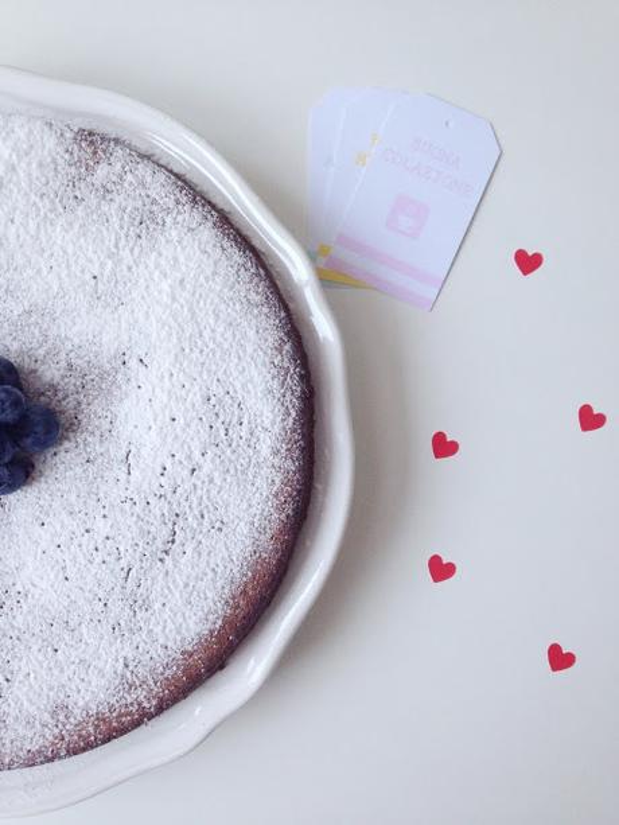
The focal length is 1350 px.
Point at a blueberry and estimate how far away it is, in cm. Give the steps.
Position in the image: (37, 428)
Edge pixels: (20, 448), (51, 409)
Size in pixels = √((51 - 20)² + (448 - 409)²) = 50 px
Actual size ≈ 1.8 cm
Distance = focal length · actual size / size in pixels = 1350 · 1.8 / 50 = 48.6 cm
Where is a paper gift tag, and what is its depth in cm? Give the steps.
Position in the image: (416, 199)
Edge pixels: (378, 288), (456, 108)
Size in pixels = √((456 - 378)² + (288 - 108)²) = 196 px
Actual size ≈ 7.9 cm
Distance = focal length · actual size / size in pixels = 1350 · 7.9 / 196 = 54.4 cm
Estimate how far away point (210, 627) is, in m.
0.509
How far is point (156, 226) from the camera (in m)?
0.502
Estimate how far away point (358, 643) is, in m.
0.552
